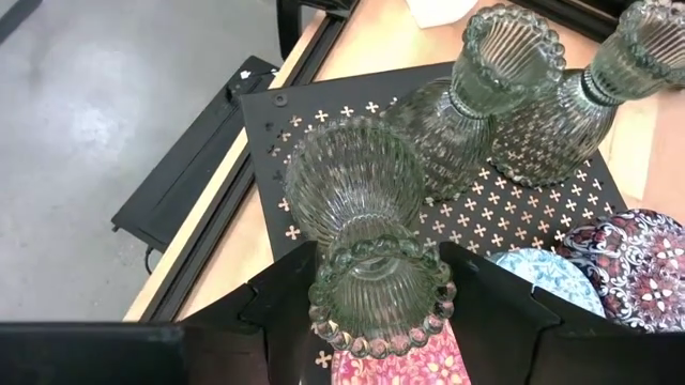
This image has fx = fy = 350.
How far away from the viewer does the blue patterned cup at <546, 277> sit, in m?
0.155 m
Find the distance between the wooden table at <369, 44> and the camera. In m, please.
0.389 m
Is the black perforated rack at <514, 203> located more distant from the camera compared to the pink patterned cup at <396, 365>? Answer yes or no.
yes
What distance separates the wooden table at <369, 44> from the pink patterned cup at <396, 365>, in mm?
348 mm
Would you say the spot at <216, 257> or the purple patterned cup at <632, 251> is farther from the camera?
the spot at <216, 257>
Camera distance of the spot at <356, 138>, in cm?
12.3 cm
